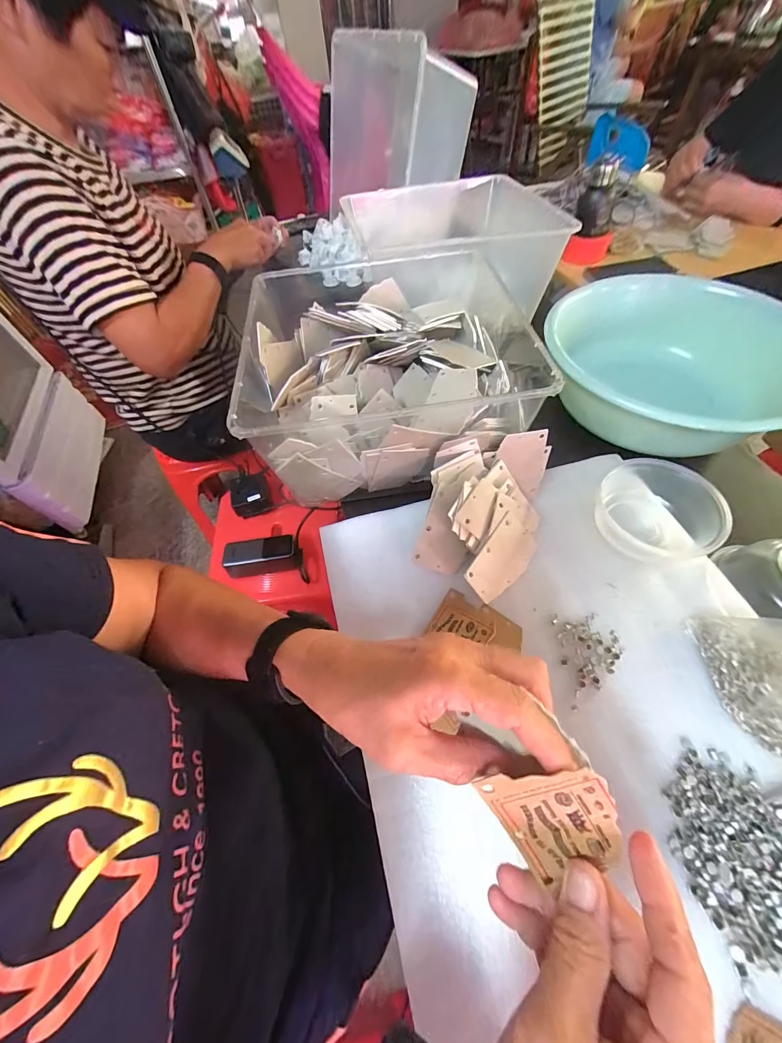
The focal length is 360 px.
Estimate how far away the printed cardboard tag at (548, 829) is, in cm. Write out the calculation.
Endpoints: (506, 775), (554, 890)
Physical span ≈ 6.1 cm
Span in the image = sqrt((554 - 506)^2 + (890 - 775)^2) = 125 px
Distance = focal length * physical span / span in the image = 360 * 6.1 / 125 = 17.6 cm
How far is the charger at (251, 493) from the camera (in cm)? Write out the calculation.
Endpoints: (248, 473), (248, 518)
Physical span ≈ 9.5 cm
Span in the image = 518 - 473 = 45 px
Distance = focal length * physical span / span in the image = 360 * 9.5 / 45 = 76.0 cm
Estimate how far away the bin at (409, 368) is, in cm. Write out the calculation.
Endpoints: (234, 381), (561, 381)
Physical span ≈ 40.0 cm
Span in the image = 561 - 234 = 327 px
Distance = focal length * physical span / span in the image = 360 * 40.0 / 327 = 44.0 cm
